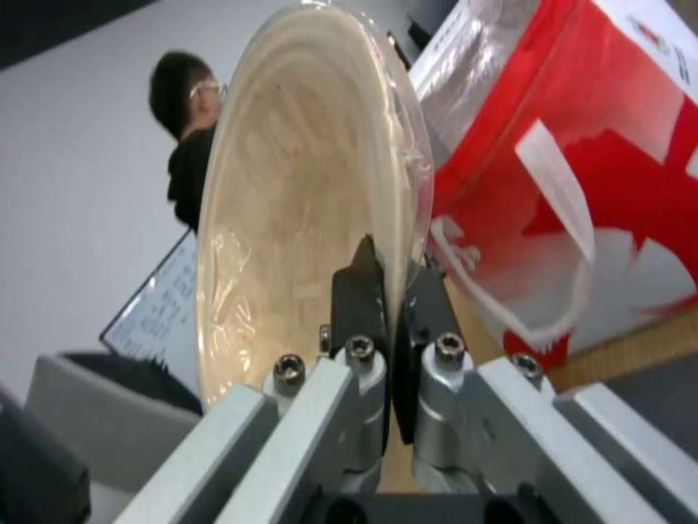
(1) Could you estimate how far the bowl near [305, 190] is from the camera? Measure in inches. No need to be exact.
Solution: 7
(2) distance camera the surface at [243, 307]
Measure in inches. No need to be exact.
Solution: 8
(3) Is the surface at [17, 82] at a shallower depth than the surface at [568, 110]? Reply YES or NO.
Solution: NO
